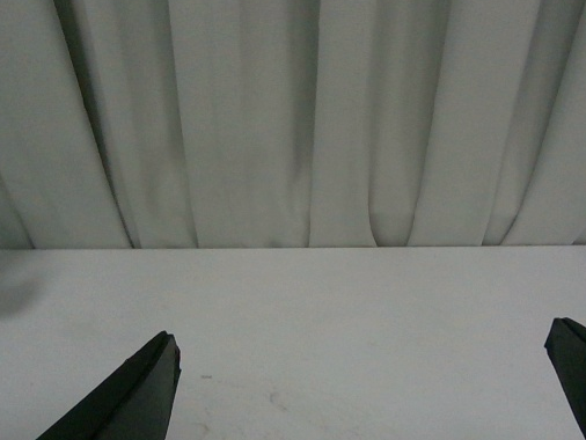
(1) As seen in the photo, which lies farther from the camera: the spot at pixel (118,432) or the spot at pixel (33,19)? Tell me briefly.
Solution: It would be the spot at pixel (33,19).
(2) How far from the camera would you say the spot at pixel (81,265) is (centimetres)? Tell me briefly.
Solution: The camera is 59.2 centimetres from the spot at pixel (81,265).
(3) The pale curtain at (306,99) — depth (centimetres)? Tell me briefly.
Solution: The pale curtain at (306,99) sits about 49.9 centimetres away.
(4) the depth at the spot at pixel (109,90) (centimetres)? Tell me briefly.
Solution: Close to 48.4 centimetres.
